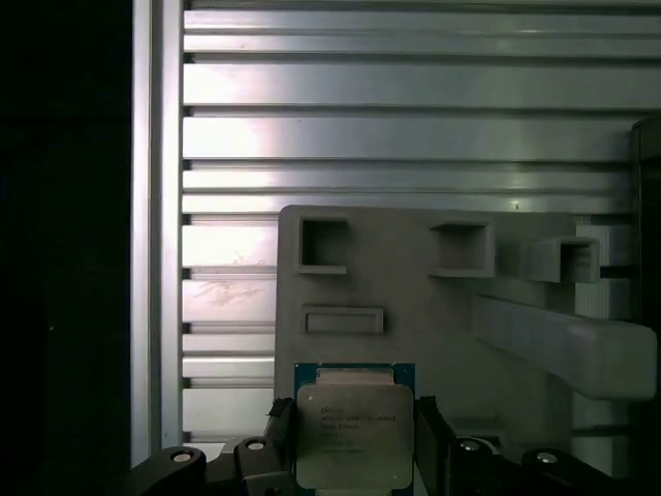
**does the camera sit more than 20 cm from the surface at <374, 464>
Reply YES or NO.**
NO.

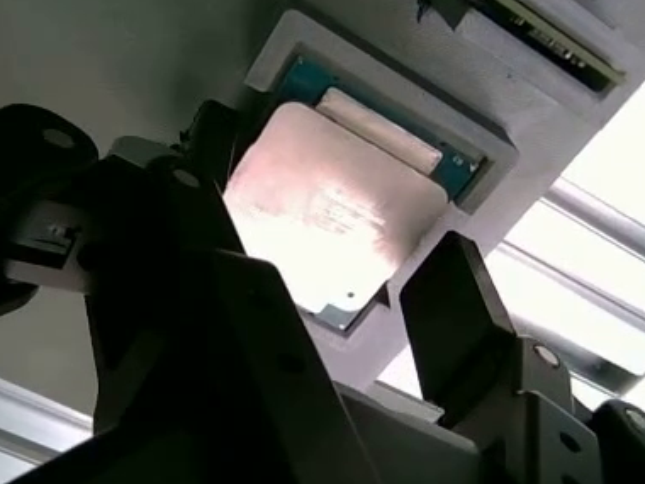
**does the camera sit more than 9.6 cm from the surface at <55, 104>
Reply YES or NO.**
YES.

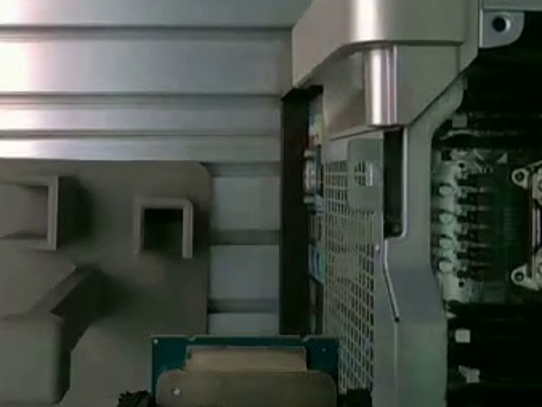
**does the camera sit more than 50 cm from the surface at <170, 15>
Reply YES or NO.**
NO.

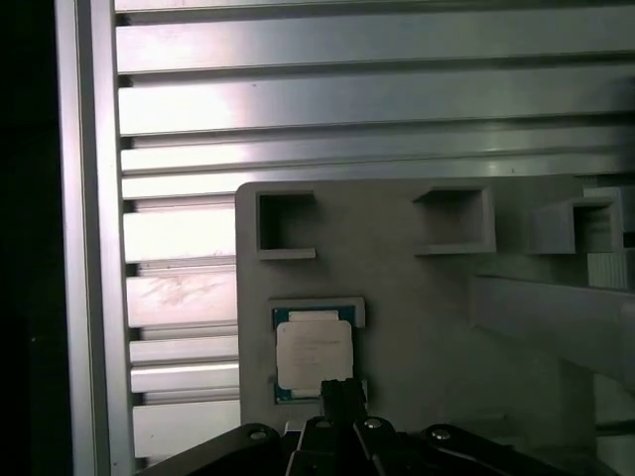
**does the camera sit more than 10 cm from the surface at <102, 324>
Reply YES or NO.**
YES.

